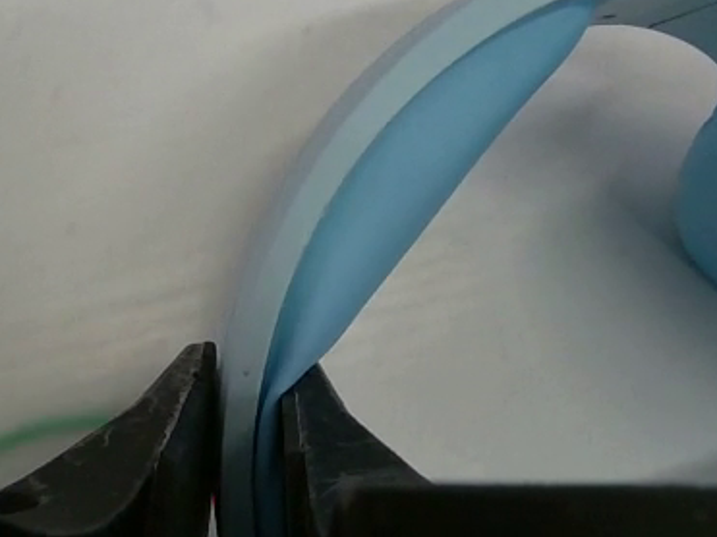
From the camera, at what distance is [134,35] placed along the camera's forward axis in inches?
7.02

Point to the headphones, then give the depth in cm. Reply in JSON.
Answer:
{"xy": [410, 141], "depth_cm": 12.2}

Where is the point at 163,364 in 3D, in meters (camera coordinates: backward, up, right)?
(-0.168, -0.022, -0.044)

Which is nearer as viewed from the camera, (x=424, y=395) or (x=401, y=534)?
(x=401, y=534)

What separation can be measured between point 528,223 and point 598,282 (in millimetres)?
24

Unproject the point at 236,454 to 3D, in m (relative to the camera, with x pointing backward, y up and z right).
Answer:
(-0.117, -0.029, -0.019)

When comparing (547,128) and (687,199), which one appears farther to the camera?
(547,128)

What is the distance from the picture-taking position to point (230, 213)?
178mm

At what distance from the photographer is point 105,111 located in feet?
0.57

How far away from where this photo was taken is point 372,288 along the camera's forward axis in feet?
0.41

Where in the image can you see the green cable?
(22, 435)

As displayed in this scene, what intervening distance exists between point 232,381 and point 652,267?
0.437 ft

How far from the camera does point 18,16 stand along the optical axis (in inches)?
6.74

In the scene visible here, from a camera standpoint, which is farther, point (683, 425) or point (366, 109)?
point (683, 425)

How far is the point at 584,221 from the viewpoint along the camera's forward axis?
0.20m

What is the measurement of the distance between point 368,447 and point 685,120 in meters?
0.17

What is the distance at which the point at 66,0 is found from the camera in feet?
0.57

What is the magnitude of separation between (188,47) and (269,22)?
0.85 inches

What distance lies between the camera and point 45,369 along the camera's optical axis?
0.16m
